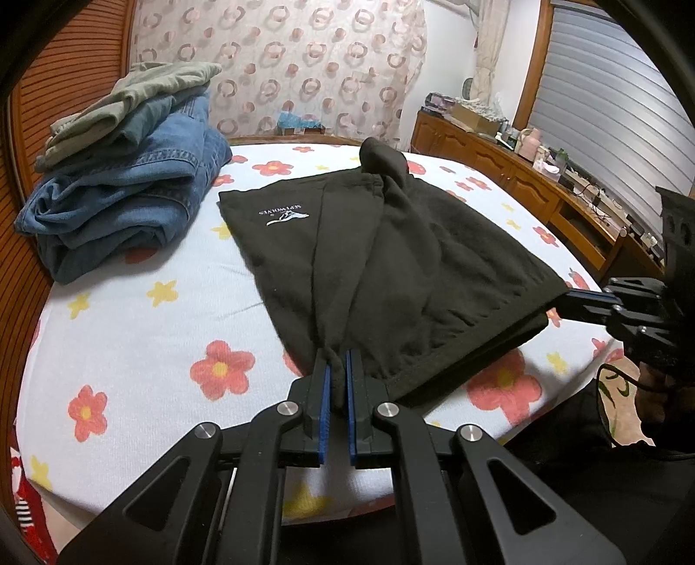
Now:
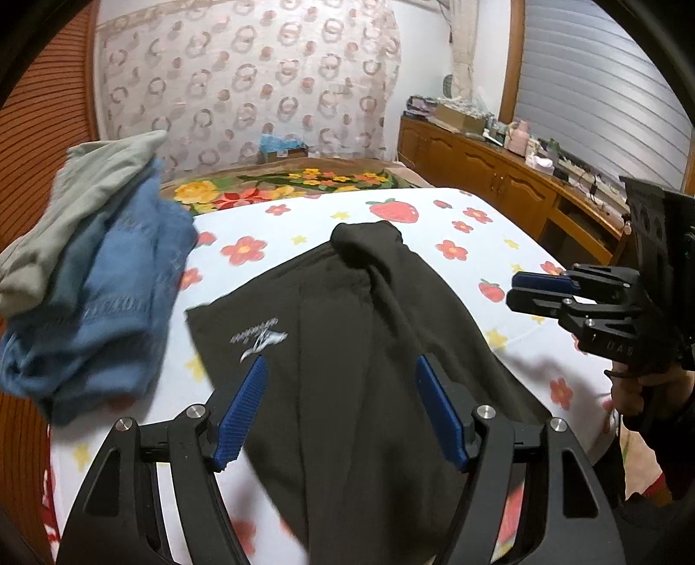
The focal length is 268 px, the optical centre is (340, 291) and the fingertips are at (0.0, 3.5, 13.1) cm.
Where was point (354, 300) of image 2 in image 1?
[368, 194]
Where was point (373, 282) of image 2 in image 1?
[386, 184]
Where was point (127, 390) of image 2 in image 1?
[159, 223]
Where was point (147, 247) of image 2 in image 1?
[202, 133]
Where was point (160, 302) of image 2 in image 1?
[202, 178]
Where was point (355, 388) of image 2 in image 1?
[366, 248]
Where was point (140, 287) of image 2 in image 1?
[194, 150]
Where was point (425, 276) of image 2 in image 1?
[429, 189]
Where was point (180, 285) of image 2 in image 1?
[213, 183]
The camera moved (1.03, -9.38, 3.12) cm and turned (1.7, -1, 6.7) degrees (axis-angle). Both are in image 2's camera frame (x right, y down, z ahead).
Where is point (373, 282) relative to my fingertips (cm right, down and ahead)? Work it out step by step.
Same point in image 1: (386, 184)
Lens distortion: too large to triangulate
Estimated depth ≈ 24.0 cm
Right of the camera = (x - centre x) * depth / focal length = (373 - 340) * 24.0 / 268 = 3.0 cm
Down from the camera = (y - centre y) * depth / focal length = (282 - 291) * 24.0 / 268 = -0.8 cm
From the fingertips = (right, down, depth) - fingertips = (3.0, -0.8, 24.0) - (0.0, 3.5, 13.1) = (3.0, -4.3, 10.9) cm
Between the fingers? no
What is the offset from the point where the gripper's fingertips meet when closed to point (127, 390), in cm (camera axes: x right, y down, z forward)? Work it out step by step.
Same point in image 1: (159, 223)
Lens distortion: too large to triangulate
Estimated depth ≈ 12.7 cm
Right of the camera ≈ -14.3 cm
Down from the camera ≈ 6.6 cm
From the fingertips = (right, down, depth) - fingertips = (-14.3, 6.6, 12.7) - (0.0, 3.5, 13.1) = (-14.3, 3.1, -0.4) cm
Between the fingers? no
